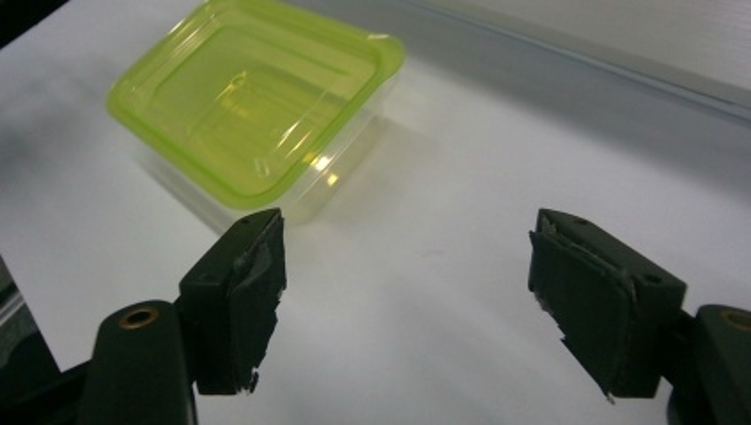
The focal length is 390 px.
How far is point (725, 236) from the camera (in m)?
0.16
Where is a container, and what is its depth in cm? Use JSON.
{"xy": [248, 98], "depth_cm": 21.3}
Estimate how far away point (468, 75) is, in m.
0.23
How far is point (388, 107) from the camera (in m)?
0.23
